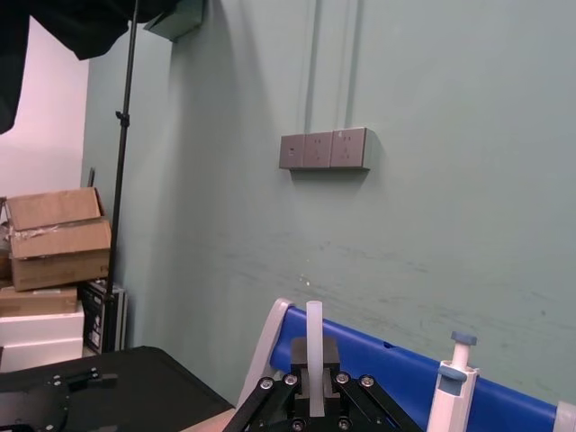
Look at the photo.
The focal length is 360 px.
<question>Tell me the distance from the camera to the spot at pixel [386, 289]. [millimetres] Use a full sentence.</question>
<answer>The distance between the lens and the spot at pixel [386, 289] is 744 millimeters.</answer>
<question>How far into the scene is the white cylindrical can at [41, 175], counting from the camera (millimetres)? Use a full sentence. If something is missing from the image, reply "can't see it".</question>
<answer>can't see it</answer>
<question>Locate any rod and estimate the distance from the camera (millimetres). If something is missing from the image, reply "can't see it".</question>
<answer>[314, 336], 157 millimeters</answer>
